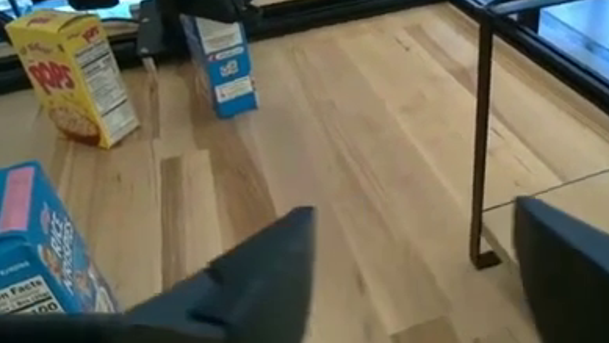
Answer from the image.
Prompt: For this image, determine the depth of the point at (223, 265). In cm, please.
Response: I'd say 7.5 centimetres.

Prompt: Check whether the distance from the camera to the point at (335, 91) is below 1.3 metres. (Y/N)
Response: Y.

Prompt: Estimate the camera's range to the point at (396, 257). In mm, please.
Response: About 360 millimetres from the camera.

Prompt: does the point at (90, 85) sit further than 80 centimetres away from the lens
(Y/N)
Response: N.

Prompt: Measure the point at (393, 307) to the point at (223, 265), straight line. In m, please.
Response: I get 0.273 metres.

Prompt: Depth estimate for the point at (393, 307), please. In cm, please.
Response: That's 32.9 centimetres.

